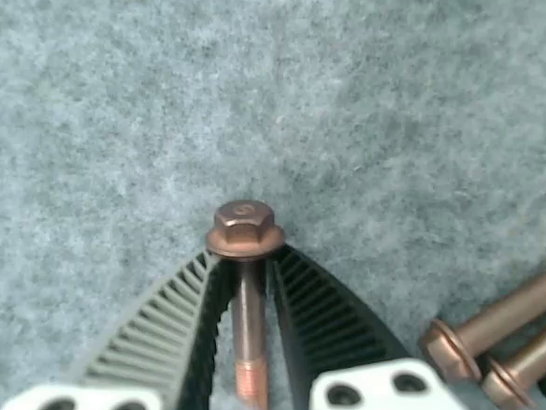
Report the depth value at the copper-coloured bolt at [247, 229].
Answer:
4.0 inches
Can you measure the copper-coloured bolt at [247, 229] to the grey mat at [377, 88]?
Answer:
2.4 inches
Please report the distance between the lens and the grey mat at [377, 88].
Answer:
5.0 inches
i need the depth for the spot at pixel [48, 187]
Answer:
5.2 inches
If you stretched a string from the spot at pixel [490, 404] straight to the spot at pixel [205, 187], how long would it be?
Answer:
4.5 inches
